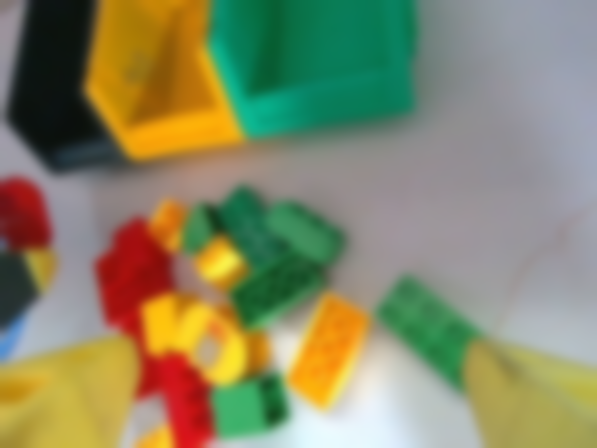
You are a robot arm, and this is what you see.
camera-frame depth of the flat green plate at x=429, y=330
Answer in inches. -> 7.9 inches
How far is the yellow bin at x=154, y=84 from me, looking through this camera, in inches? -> 13.3 inches
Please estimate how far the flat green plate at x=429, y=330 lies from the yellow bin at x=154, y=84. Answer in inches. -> 12.2 inches
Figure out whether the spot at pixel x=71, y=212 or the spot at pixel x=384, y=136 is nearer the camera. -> The spot at pixel x=384, y=136
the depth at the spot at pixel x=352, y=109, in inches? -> 9.2 inches
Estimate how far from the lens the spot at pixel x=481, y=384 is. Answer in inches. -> 3.4 inches
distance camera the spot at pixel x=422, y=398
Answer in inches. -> 8.5 inches
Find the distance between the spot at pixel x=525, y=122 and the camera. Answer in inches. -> 8.5 inches
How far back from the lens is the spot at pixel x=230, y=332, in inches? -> 9.6 inches
